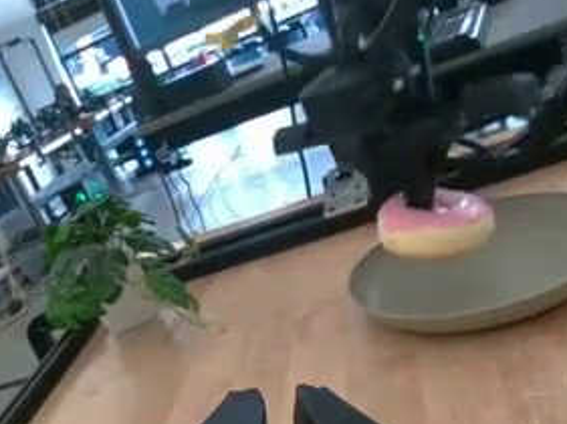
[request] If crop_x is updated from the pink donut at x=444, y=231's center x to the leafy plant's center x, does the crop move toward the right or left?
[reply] left
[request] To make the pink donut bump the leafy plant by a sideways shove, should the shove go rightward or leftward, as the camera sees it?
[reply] leftward
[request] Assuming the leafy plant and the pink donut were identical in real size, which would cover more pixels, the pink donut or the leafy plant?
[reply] the pink donut
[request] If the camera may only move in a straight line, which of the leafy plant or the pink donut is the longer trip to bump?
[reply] the leafy plant
